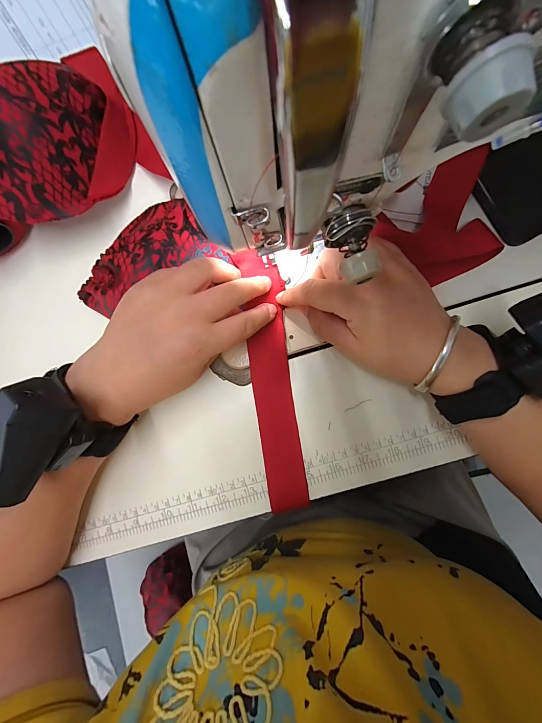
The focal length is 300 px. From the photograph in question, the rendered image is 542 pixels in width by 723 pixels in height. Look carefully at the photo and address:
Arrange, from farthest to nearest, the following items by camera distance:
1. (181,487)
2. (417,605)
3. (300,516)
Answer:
1. (300,516)
2. (181,487)
3. (417,605)

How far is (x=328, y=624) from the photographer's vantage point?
0.656 feet

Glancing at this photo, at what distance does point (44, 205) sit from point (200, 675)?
349 millimetres

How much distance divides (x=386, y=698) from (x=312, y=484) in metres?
0.12

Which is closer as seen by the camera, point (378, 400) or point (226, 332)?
point (226, 332)

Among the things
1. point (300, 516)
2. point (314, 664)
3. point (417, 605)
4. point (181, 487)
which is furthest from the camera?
point (300, 516)

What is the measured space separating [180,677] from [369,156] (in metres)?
0.30

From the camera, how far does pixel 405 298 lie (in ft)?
0.64

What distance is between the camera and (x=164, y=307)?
0.640ft

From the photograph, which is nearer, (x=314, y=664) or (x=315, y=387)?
(x=314, y=664)

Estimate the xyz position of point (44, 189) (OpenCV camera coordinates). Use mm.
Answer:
(-172, -130, 226)

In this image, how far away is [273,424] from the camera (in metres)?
0.26

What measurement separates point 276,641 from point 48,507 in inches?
7.15

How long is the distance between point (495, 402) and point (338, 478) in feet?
0.42

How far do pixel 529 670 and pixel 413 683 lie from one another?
6.3 cm

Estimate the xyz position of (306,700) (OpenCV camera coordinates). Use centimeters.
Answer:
(2.0, 18.8, 16.5)

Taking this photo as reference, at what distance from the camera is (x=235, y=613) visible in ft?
0.71

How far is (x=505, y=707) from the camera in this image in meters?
0.15

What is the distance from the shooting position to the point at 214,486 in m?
0.26

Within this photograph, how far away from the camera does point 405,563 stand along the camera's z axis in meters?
0.24

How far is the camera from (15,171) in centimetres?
21.4

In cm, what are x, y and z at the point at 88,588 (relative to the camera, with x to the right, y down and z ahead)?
(-39.4, 48.9, 64.1)

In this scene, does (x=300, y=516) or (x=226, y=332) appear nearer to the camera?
(x=226, y=332)
